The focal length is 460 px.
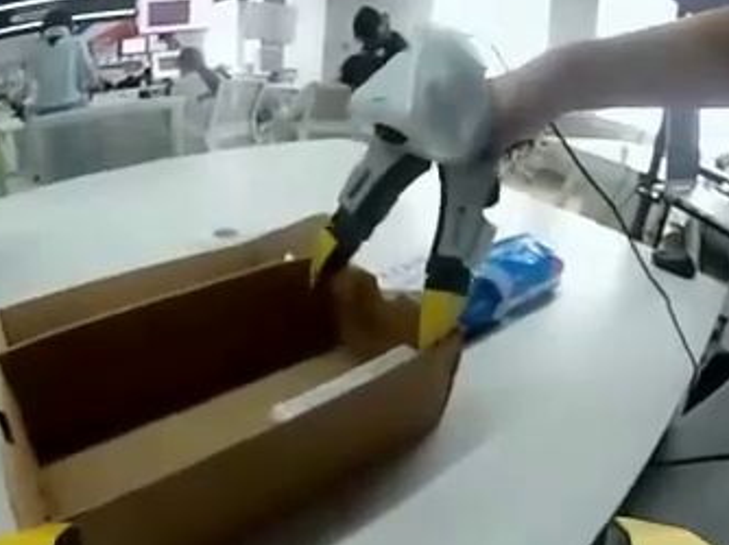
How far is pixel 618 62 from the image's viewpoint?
0.253m

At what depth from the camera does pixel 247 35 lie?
357.6 centimetres

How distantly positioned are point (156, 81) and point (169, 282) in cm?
330.8

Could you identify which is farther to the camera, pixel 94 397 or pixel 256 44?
pixel 256 44

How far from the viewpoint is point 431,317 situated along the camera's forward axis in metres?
0.293

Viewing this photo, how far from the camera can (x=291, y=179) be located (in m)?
0.959

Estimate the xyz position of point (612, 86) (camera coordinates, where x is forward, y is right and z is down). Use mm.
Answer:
(264, 168, -131)

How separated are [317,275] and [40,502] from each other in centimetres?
25.6

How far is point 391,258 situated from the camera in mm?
627

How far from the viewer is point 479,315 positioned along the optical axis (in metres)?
0.463

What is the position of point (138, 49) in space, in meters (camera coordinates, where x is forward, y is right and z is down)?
(4.916, -2.781, -2.964)

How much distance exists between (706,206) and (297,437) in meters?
1.058

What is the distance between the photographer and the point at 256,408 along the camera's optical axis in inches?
13.64

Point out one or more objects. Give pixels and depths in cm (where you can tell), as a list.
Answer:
- black cable [675,323]
- open brown cardboard shoe box [190,410]: 33.5 cm
- soft blue packet [516,280]: 50.5 cm

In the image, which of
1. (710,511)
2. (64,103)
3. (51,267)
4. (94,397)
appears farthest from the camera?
(64,103)

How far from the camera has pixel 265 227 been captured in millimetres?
697

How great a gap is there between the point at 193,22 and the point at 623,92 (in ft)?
11.879

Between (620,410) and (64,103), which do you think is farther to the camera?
(64,103)
